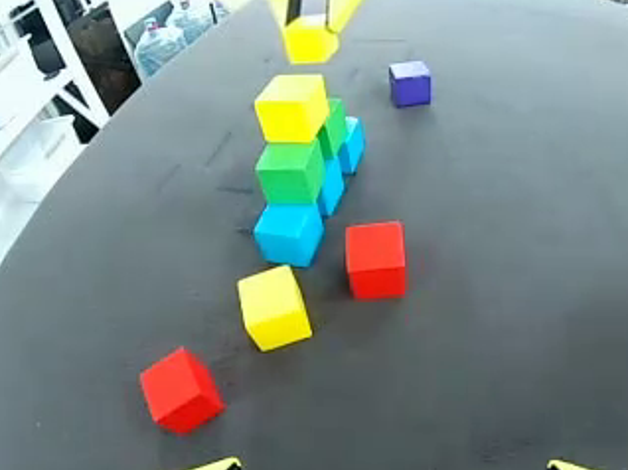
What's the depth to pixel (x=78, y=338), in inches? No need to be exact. 11 in, roughly.
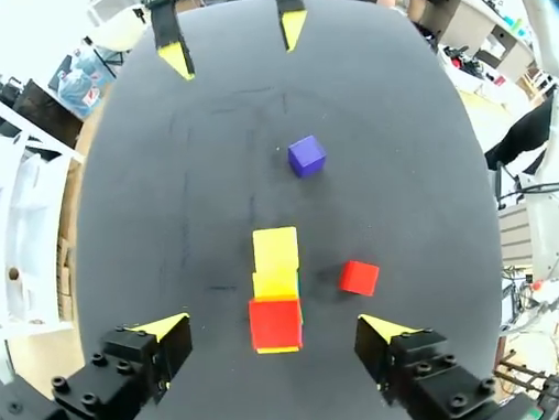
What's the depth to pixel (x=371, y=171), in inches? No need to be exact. 11 in, roughly.
